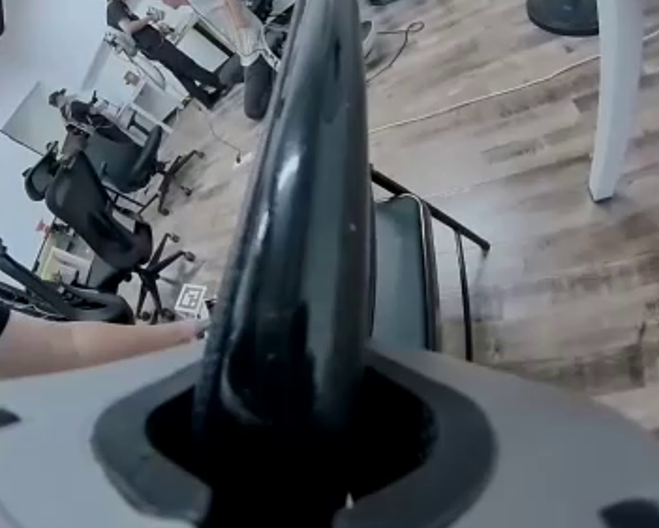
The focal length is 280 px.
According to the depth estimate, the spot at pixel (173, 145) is 10 feet from the camera.
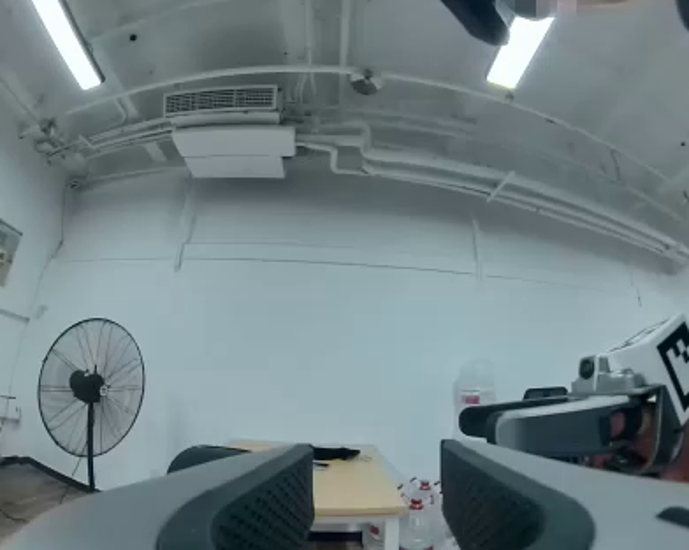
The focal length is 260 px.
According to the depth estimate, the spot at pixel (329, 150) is 7 feet from the camera.
